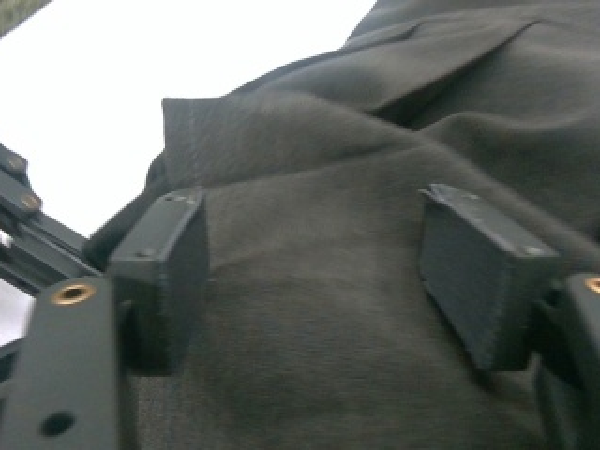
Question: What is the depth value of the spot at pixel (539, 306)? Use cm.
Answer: Close to 7.7 centimetres.

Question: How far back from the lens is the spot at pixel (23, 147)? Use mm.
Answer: Around 301 millimetres.

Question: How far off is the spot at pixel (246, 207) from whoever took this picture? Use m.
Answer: The spot at pixel (246, 207) sits about 0.162 metres away.

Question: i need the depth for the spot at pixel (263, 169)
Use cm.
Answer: 16.9 centimetres or so.

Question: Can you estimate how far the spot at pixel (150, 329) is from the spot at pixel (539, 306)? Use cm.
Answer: My estimate is 7.2 centimetres.

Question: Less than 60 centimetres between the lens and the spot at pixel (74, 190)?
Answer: yes

